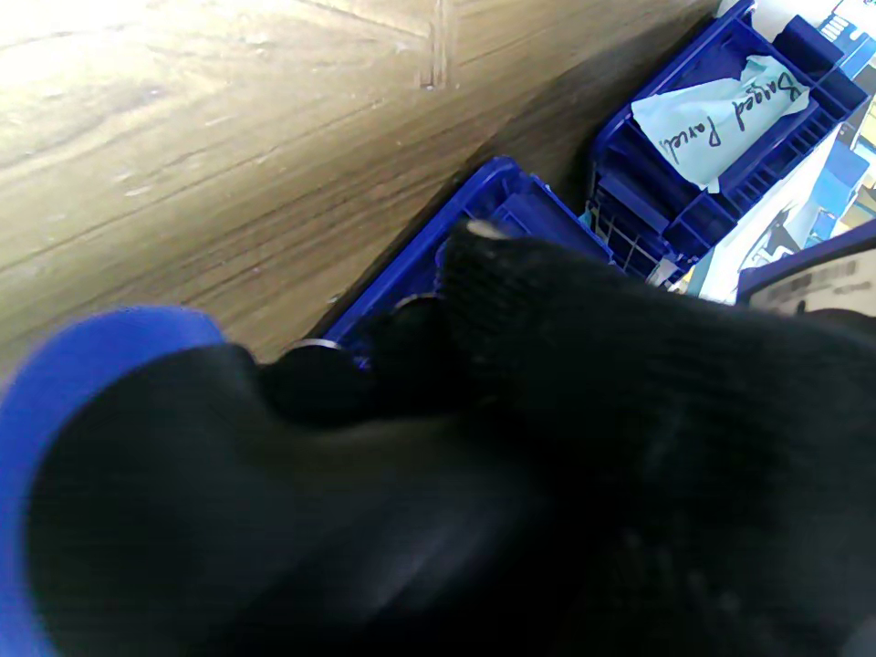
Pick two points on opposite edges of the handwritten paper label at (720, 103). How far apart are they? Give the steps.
Real size ≈ 12.6 cm
Edge pixels: (664, 157), (770, 56)
Size in pixels = √((770 - 664)² + (157 - 56)²) = 146 px
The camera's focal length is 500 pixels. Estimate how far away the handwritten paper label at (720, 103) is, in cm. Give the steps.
Distance from the camera = focal length · real size / size in pixels = 500 · 12.6 / 146 = 43.2 cm
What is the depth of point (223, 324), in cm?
25.1
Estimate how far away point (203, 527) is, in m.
0.06
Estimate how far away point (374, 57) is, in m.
0.19
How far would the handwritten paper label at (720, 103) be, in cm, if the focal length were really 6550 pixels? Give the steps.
Distance from the camera = focal length · real size / size in pixels = 6550 · 12.6 / 146 = 565.3 cm
